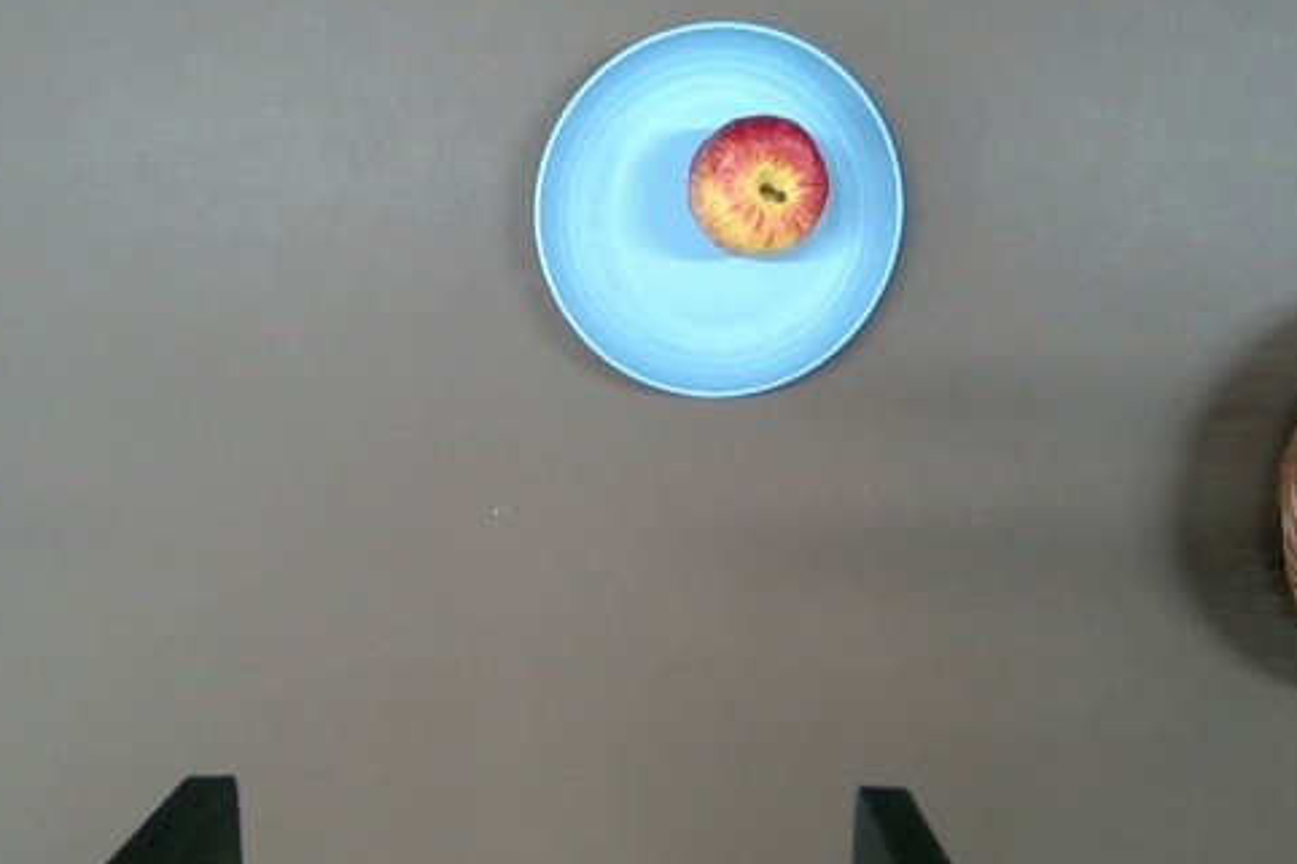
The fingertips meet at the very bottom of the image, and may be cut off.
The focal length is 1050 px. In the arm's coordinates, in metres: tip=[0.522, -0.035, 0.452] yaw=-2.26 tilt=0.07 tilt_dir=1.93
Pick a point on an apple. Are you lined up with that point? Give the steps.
Apple: pixel (757, 173)
Going straight down, the gripper lands at: (625, 440)
Gap right in the image ≈ 0.070 m
Gap up in the image ≈ 0.145 m
Image right, in the arm's axes = (cos(yaw), sin(yaw)) = (cos(-2.26), sin(-2.26)) = (-0.636, -0.772)
Image up, in the arm's axes = (-sin(yaw), cos(yaw)) = (0.772, -0.636)
Move = gap right · image right + gap up · image up = 0.070 · (-0.636, -0.772) + 0.145 · (0.772, -0.636) = (0.067, -0.146) m
New position = tip + move = (0.522, -0.035) + (0.067, -0.146) = (0.589, -0.181) m
Length of the move = √(0.067² + (-0.146)²) = 0.161 m
Lined up (within 0.02 m)? 0.161 ≥ 0.02, so no
